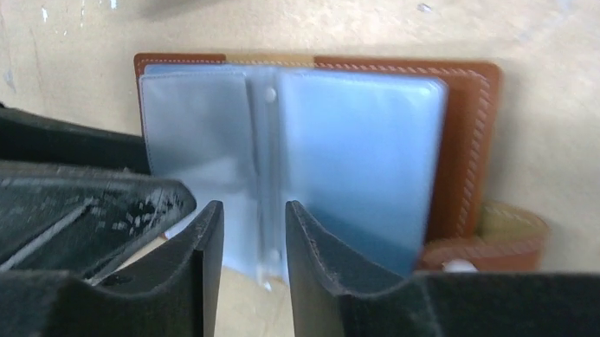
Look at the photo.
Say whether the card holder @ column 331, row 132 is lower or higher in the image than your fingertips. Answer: Higher
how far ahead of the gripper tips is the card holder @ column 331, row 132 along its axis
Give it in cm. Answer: 0.5
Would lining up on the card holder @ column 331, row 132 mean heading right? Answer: Yes
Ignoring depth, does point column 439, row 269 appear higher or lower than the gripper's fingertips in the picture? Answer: Lower
